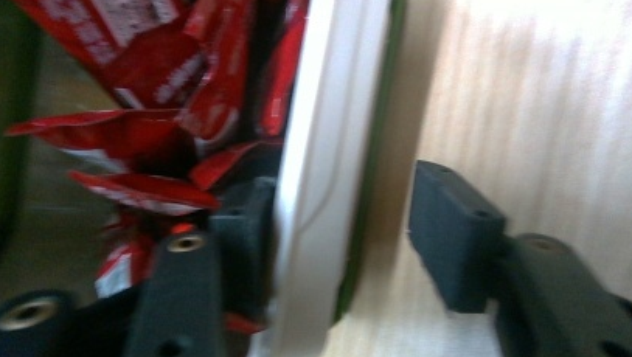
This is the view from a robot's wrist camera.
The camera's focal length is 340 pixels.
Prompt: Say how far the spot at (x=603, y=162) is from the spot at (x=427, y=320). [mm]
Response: 70 millimeters.

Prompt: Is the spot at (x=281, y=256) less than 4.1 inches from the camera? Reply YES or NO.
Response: YES.

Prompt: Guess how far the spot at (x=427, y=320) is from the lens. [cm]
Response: 11.5 centimeters.

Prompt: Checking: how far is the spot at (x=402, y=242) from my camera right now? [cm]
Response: 12.6 centimeters.

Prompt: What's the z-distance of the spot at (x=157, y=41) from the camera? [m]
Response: 0.091 meters.

